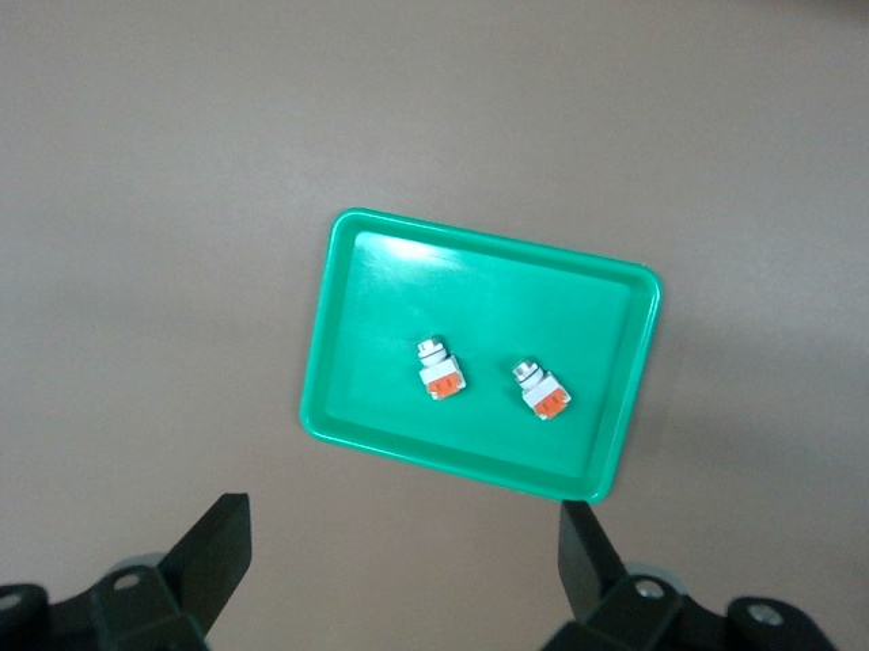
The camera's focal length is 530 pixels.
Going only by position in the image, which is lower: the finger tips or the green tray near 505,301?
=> The finger tips
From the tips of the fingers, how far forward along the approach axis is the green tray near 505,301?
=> Approx. 39.6 centimetres
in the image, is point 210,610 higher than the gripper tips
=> No
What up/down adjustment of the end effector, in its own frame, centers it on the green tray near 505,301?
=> Up 5.9 centimetres
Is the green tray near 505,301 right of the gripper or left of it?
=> Right
